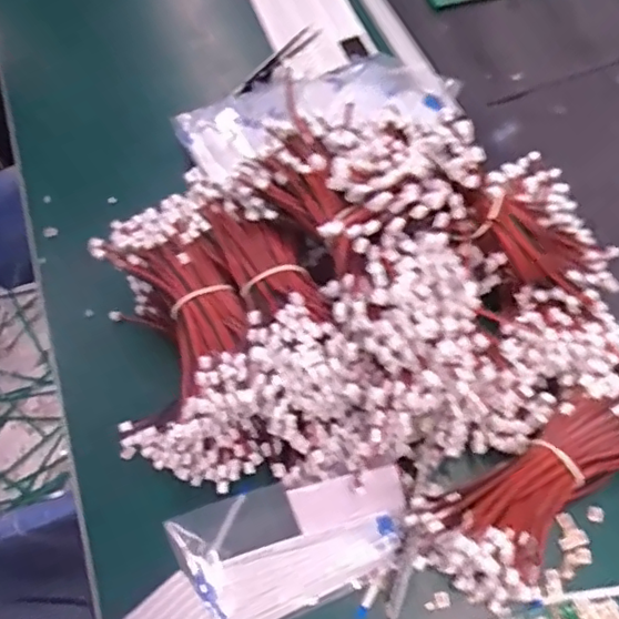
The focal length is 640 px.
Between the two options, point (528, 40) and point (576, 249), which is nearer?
point (576, 249)

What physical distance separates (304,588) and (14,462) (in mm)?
483

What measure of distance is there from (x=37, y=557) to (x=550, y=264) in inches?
20.03

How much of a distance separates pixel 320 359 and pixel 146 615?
176 mm

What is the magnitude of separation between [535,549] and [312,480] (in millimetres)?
129

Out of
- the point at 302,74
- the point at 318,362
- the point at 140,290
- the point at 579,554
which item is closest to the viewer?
the point at 318,362

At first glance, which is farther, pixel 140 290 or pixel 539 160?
pixel 539 160

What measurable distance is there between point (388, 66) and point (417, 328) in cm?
32.3

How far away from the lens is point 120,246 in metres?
0.413

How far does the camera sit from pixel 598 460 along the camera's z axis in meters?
0.371

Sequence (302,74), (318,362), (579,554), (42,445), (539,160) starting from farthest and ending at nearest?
1. (42,445)
2. (302,74)
3. (539,160)
4. (579,554)
5. (318,362)

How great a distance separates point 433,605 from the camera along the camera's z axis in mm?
374

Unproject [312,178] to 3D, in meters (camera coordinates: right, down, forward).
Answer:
(0.002, -0.075, 0.360)

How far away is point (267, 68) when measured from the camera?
56.3 cm

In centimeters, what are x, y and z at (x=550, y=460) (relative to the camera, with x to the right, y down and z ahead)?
(13.9, 8.7, 36.8)

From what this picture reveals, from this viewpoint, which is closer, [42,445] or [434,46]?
[434,46]

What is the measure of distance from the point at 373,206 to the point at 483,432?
162mm

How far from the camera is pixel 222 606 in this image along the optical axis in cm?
37.6

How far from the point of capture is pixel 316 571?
0.384 m

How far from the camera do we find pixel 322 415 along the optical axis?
374mm

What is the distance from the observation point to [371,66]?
56.0cm

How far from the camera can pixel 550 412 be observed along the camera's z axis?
0.396 meters

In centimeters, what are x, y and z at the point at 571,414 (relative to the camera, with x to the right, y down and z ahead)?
(15.6, 6.2, 38.0)
